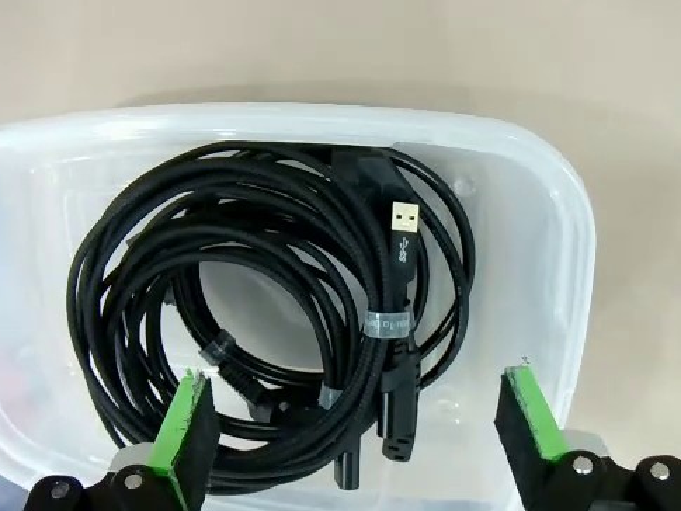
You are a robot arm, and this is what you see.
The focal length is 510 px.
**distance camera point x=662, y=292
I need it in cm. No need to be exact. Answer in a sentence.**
The depth of point x=662, y=292 is 26 centimetres.

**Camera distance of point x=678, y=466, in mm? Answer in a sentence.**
Point x=678, y=466 sits 83 millimetres from the camera.

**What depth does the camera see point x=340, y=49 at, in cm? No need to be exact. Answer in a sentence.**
Looking through the camera, point x=340, y=49 is about 25 centimetres away.

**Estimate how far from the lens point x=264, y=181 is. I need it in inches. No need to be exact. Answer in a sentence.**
In camera coordinates, point x=264, y=181 has a depth of 8 inches.

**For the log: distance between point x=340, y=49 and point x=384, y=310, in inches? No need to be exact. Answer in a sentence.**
The distance separating point x=340, y=49 and point x=384, y=310 is roughly 5 inches.

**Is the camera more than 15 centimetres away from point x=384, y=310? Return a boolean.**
True

